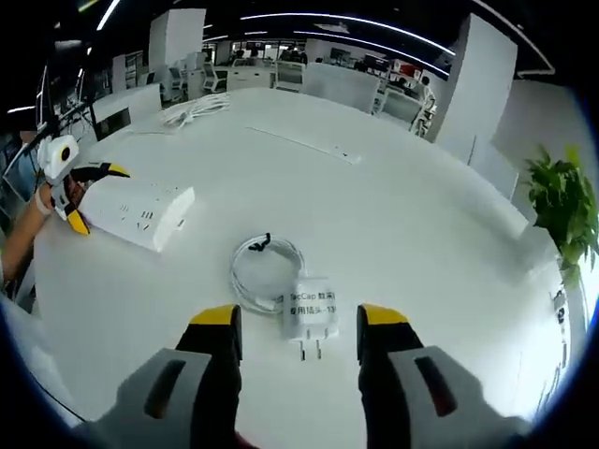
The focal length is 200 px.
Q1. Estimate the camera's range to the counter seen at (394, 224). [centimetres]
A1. ~26.4 cm

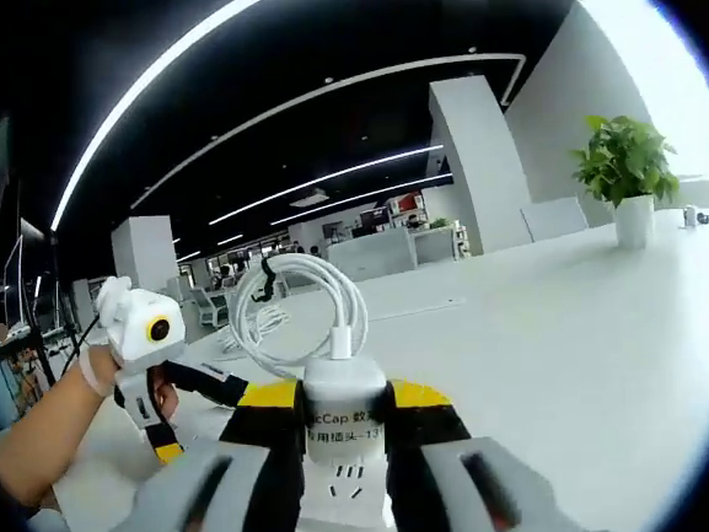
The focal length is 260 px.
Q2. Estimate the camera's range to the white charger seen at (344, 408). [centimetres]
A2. ~9.5 cm

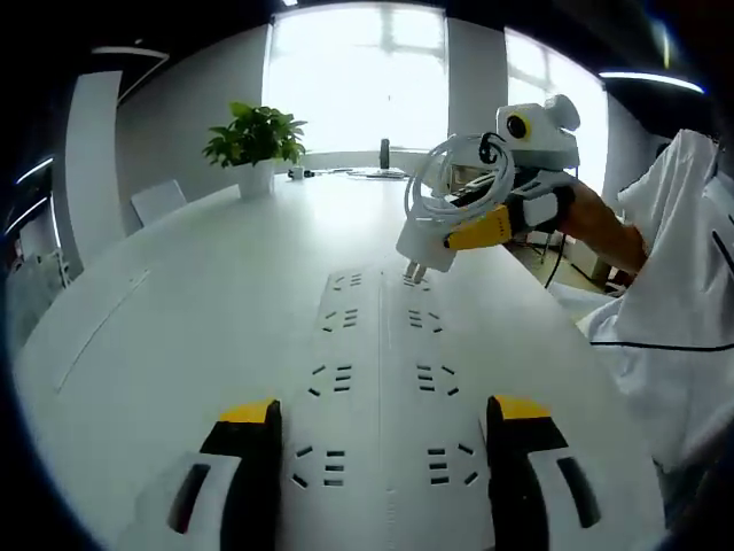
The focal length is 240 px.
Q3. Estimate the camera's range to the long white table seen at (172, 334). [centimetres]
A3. ~16.8 cm

